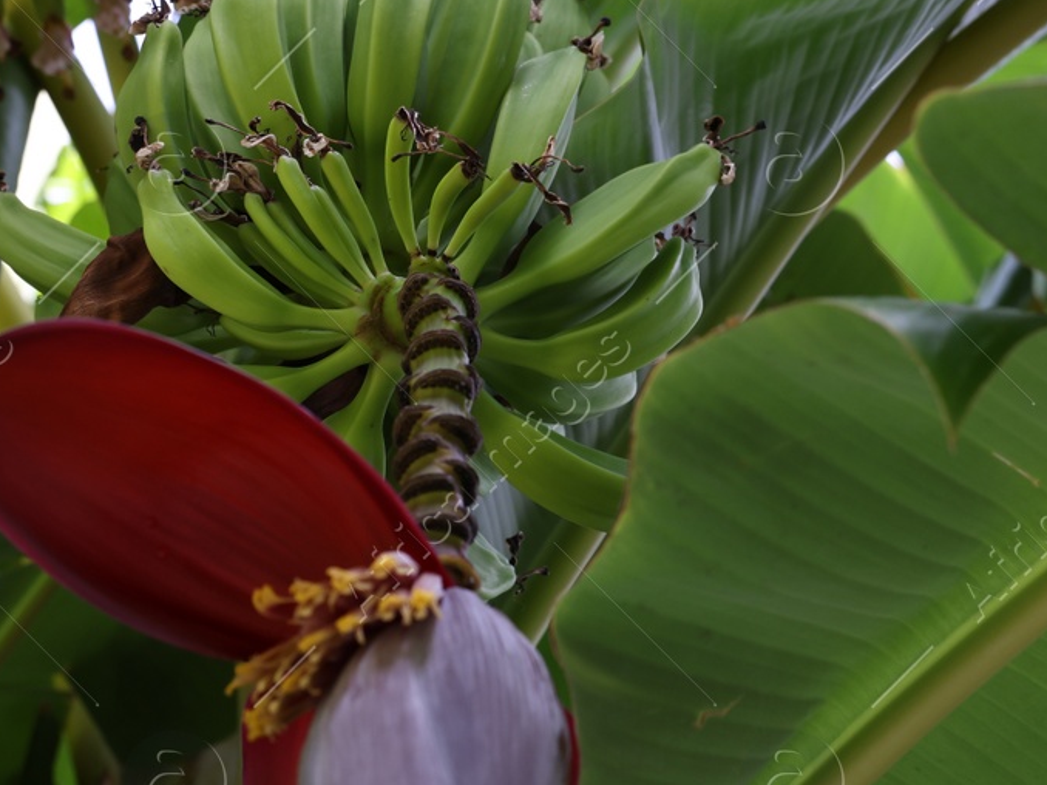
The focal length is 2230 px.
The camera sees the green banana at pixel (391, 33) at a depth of ninety-six centimetres.
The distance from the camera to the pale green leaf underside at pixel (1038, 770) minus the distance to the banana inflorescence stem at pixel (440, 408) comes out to nineteen centimetres.
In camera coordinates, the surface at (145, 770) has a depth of one hundred twenty-four centimetres.
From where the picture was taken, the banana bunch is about ninety-three centimetres away.
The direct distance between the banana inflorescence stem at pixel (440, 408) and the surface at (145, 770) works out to fifty-one centimetres.
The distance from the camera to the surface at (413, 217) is ninety-four centimetres.
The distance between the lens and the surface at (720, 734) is ninety-one centimetres.
